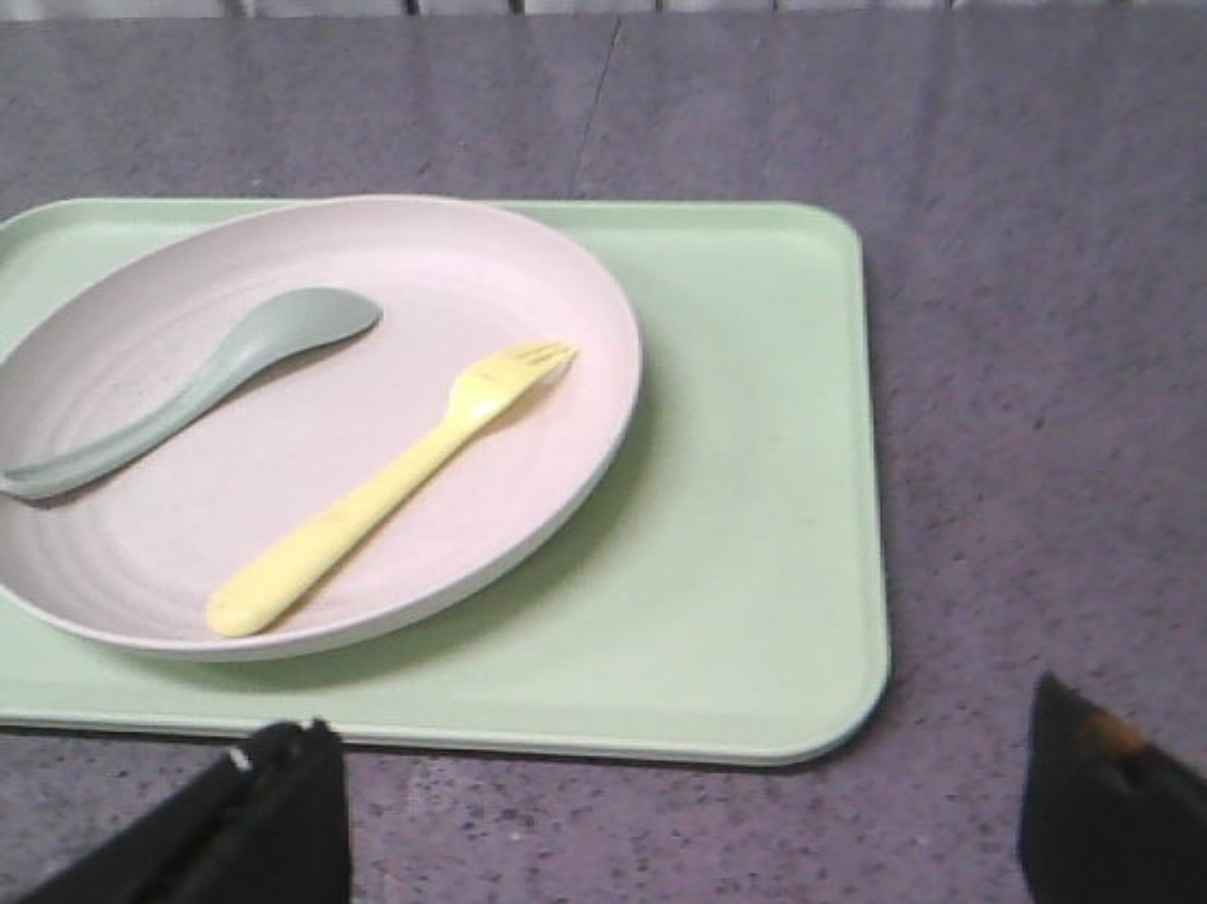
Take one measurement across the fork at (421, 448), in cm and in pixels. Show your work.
Real size ~ 15.3 cm
Opposite edges: (214, 631), (543, 342)
Size in pixels = sqrt((543 - 214)**2 + (631 - 342)**2) = 438 px
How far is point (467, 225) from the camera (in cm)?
43.2
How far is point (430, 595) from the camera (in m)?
0.294
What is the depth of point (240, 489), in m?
0.365
